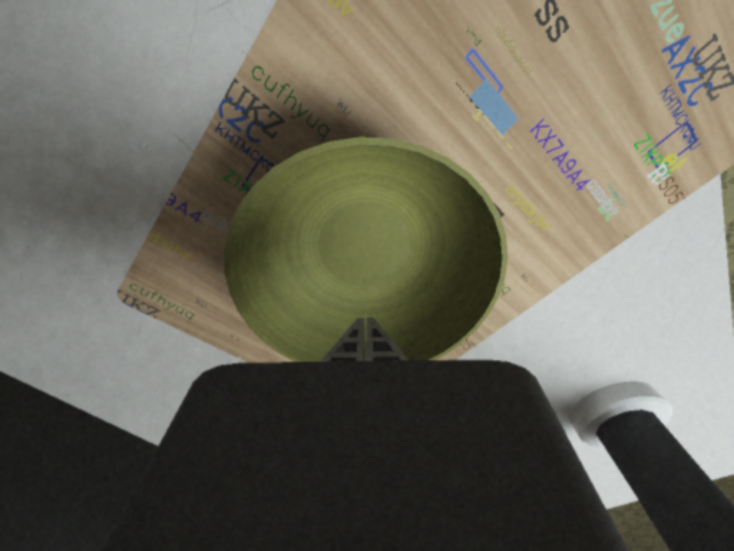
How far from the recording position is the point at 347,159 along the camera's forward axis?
167 mm

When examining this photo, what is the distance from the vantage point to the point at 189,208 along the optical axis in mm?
204

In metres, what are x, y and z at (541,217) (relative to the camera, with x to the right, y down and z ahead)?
(0.118, -0.039, 0.216)

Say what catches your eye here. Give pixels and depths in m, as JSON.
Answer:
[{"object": "bowl", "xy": [366, 250], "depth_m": 0.221}]

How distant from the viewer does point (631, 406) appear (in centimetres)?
30.7

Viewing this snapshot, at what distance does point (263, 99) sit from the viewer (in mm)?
172

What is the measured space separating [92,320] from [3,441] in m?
0.30

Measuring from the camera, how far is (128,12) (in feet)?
0.49

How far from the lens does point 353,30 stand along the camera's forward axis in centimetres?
15.7

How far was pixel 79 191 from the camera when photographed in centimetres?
19.6

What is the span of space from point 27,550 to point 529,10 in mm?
662

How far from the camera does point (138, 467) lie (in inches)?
18.88

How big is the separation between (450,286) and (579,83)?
0.13m

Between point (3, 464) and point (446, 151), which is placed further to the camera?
point (3, 464)

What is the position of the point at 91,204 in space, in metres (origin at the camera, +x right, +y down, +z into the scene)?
(-0.174, -0.045, 0.201)

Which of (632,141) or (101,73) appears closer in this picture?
(101,73)

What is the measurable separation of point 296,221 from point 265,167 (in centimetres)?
3.6

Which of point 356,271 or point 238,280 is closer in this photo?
point 238,280
